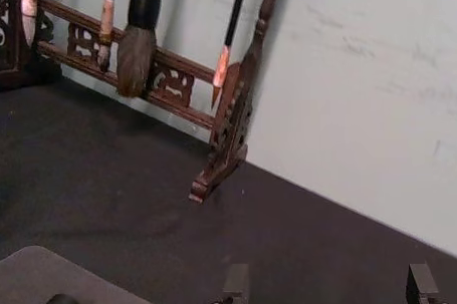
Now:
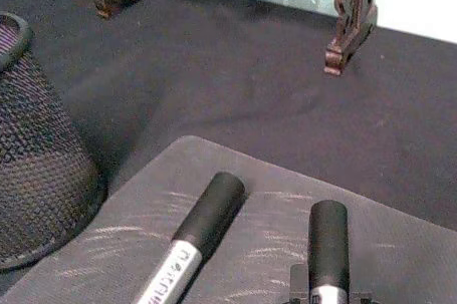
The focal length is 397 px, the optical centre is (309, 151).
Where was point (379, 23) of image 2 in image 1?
[247, 159]
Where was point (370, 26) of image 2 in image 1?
[238, 161]
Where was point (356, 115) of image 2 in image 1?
[207, 246]
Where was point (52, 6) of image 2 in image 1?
out of view
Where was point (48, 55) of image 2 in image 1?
out of view
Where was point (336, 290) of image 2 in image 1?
out of view
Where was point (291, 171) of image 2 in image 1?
[134, 295]
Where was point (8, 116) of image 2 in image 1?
out of view
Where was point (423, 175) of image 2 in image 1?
out of view
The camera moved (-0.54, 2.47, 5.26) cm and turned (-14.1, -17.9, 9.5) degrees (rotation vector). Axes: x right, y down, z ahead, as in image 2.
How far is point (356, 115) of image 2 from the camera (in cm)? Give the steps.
Match in image 1: (207, 246)
Lens distortion: small
Corrected for the turn = (207, 246) rotated by (14.1, 17.9, -9.5) degrees = (343, 150)
Parallax in y = 150 − 115 = 35 px
Pixels from centre = 150 − 151 = -1 px
Depth = (focal length × move down − pixels from centre × move ahead) ÷ parallax = (397 × 2.47 − (-1) × 5.26) ÷ 35 = (980.59 − (-5.26)) ÷ 35 = 985.85 ÷ 35 = 28.2 cm
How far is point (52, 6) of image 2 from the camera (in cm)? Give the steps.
Match in image 1: out of view, so can't triangulate
Depth by eye ≈ 41.7 cm
